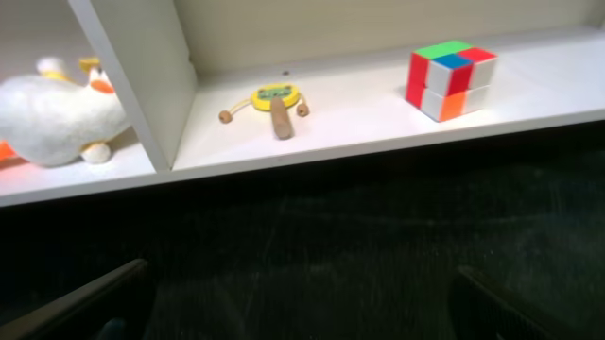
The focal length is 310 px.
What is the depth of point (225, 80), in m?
0.381
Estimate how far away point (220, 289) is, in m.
0.267
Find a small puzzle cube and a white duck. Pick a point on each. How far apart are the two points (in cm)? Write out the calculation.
Small puzzle cube: pixel (452, 66), depth ≈ 24.0 cm
White duck: pixel (61, 117), depth ≈ 24.5 cm
Difference in the image plane ≈ 31.2 cm
Depth difference = 24.5 - 24.0 = 0.5 cm
Distance = √(difference in the image plane² + depth difference²) = √(31.2² + 0.5²) = 31.2 cm
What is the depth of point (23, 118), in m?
0.241
